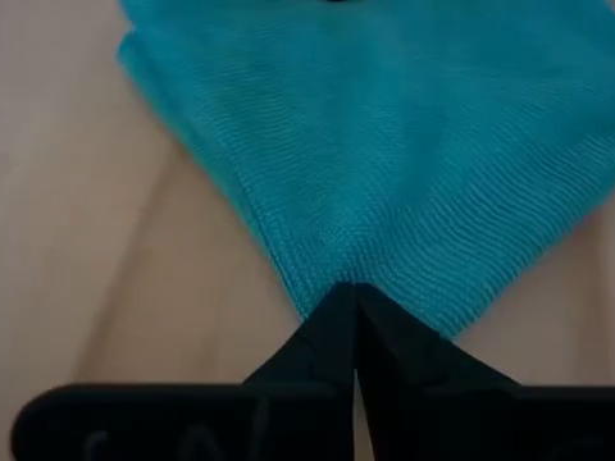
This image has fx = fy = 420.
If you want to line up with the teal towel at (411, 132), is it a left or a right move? Right.
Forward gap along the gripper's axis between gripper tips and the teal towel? 1.6 inches.
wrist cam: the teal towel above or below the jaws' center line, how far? Up by 1.6 inches.
